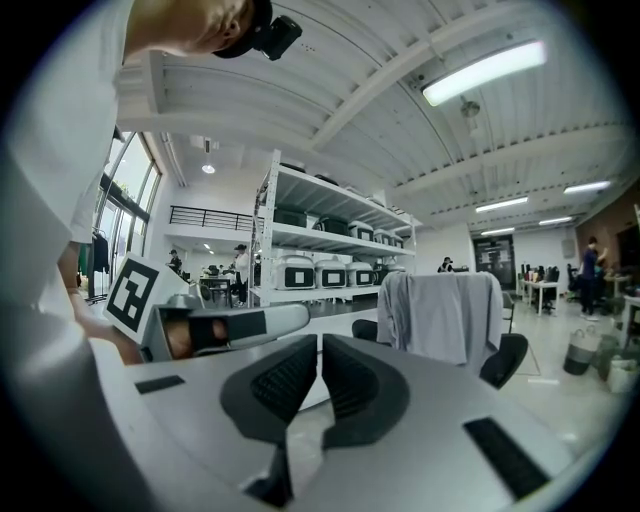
From where the picture was taken, the spot at pixel [448, 190] is about 2.4 m away.
Of the two, the spot at pixel [287, 316] and the spot at pixel [395, 164], the one nearest the camera is the spot at pixel [287, 316].
The spot at pixel [230, 167] has a depth from the camera of 4.7 m.
